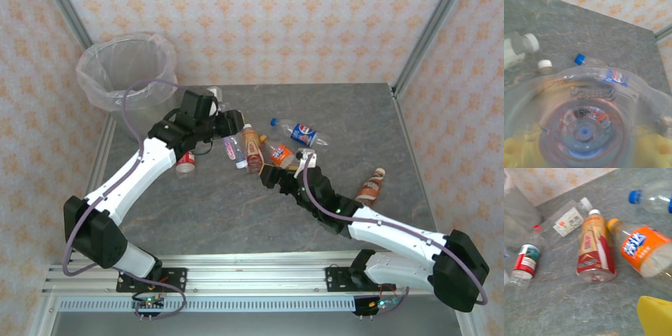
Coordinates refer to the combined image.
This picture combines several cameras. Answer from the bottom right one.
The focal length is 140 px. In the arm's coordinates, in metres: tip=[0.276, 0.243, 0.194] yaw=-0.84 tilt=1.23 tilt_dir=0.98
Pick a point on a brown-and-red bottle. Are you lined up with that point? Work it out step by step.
Brown-and-red bottle: at (595, 250)
Going straight down, the gripper lands at: (636, 335)
Error right in the image ≈ -0.018 m
Error up in the image ≈ 0.131 m
Image right, in the arm's axes = (cos(yaw), sin(yaw)) = (cos(-0.84), sin(-0.84)) = (0.667, -0.745)
Image up, in the arm's axes = (-sin(yaw), cos(yaw)) = (0.745, 0.667)
Move = error right · image right + error up · image up = -0.018 · (0.667, -0.745) + 0.131 · (0.745, 0.667) = (0.086, 0.101) m
New position = tip + move = (0.276, 0.243) + (0.086, 0.101) = (0.362, 0.344) m
Distance to move = √(0.086² + 0.101²) = 0.133 m
Lined up (within 0.02 m)? 0.133 ≥ 0.02, so no
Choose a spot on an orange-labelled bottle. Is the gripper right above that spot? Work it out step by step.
Orange-labelled bottle: at (643, 250)
Going straight down, the gripper lands at: (636, 335)
Error right in the image ≈ 0.056 m
Error up in the image ≈ 0.095 m
Image right, in the arm's axes = (cos(yaw), sin(yaw)) = (cos(-0.84), sin(-0.84)) = (0.667, -0.745)
Image up, in the arm's axes = (-sin(yaw), cos(yaw)) = (0.745, 0.667)
Move = error right · image right + error up · image up = 0.056 · (0.667, -0.745) + 0.095 · (0.745, 0.667) = (0.108, 0.022) m
New position = tip + move = (0.276, 0.243) + (0.108, 0.022) = (0.384, 0.265) m
Distance to move = √(0.108² + 0.022²) = 0.110 m
Lined up (within 0.02 m)? 0.110 ≥ 0.02, so no
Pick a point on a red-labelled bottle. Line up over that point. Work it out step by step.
Red-labelled bottle: at (527, 262)
Going straight down, the gripper lands at: (636, 335)
Error right in the image ≈ -0.231 m
Error up in the image ≈ 0.196 m
Image right, in the arm's axes = (cos(yaw), sin(yaw)) = (cos(-0.84), sin(-0.84)) = (0.667, -0.745)
Image up, in the arm's axes = (-sin(yaw), cos(yaw)) = (0.745, 0.667)
Move = error right · image right + error up · image up = -0.231 · (0.667, -0.745) + 0.196 · (0.745, 0.667) = (-0.008, 0.303) m
New position = tip + move = (0.276, 0.243) + (-0.008, 0.303) = (0.268, 0.546) m
Distance to move = √((-0.008)² + 0.303²) = 0.303 m
Lined up before the move (within 0.02 m)? 0.303 ≥ 0.02, so no
